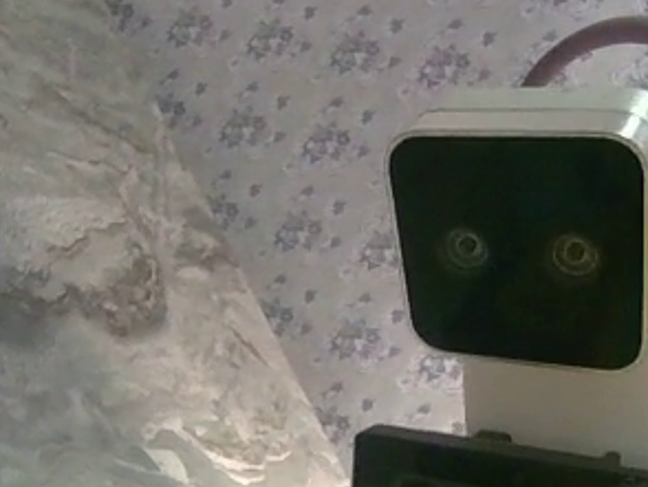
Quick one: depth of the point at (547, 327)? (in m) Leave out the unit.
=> 0.143
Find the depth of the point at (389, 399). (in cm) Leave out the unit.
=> 78.4
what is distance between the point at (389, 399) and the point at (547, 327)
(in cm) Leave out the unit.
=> 65.5
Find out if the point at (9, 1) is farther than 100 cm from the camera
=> Nope
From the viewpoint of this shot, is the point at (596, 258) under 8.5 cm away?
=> Nope
